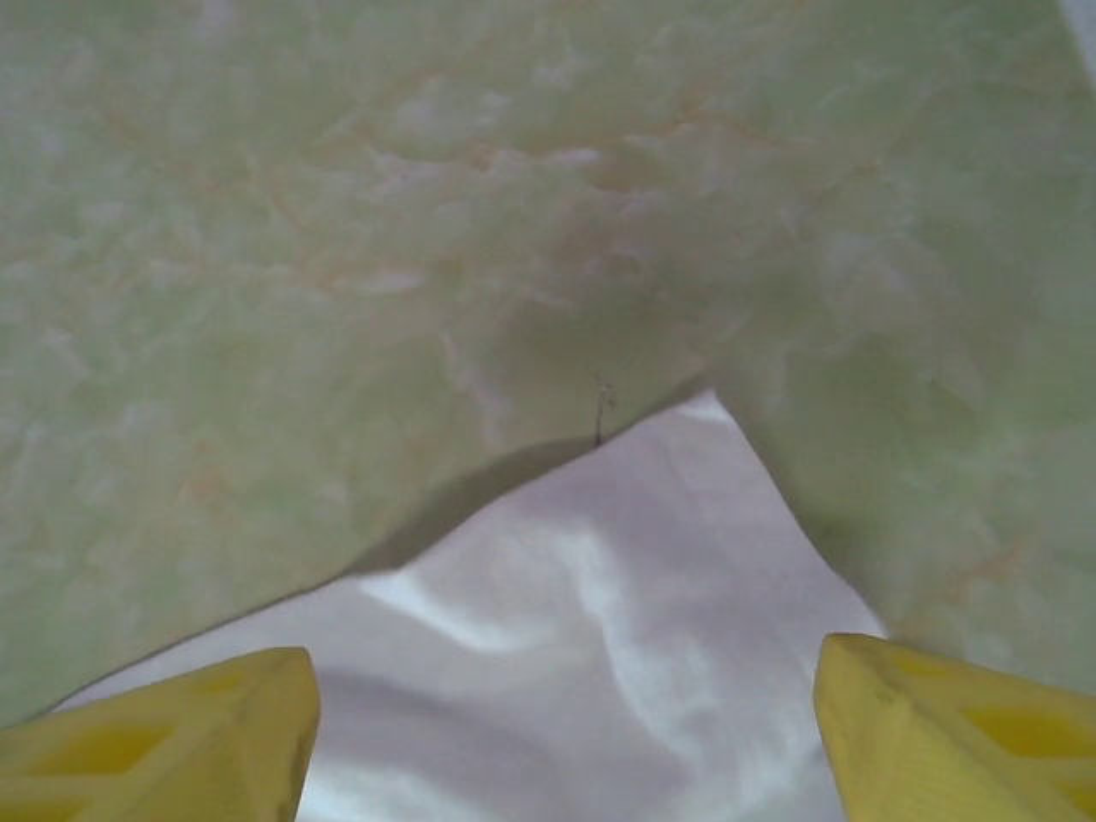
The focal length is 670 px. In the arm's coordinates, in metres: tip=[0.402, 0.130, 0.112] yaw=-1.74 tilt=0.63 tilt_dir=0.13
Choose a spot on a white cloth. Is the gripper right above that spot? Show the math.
White cloth: pixel (600, 651)
Going straight down, the gripper lands at: (638, 598)
Gap right in the picture ≈ -0.012 m
Gap up in the picture ≈ -0.014 m
Picture right, in the arm's axes = (cos(yaw), sin(yaw)) = (cos(-1.74), sin(-1.74)) = (-0.168, -0.986)
Picture up, in the arm's axes = (-sin(yaw), cos(yaw)) = (0.986, -0.168)
Move = gap right × picture right + gap up × picture up = -0.012 × (-0.168, -0.986) + (-0.014) × (0.986, -0.168) = (-0.012, 0.014) m
New position = tip + move = (0.402, 0.130) + (-0.012, 0.014) = (0.390, 0.144) m
Length of the move = √((-0.012)² + 0.014²) = 0.018 m
Lined up (within 0.02 m)? 0.018 < 0.02, so yes
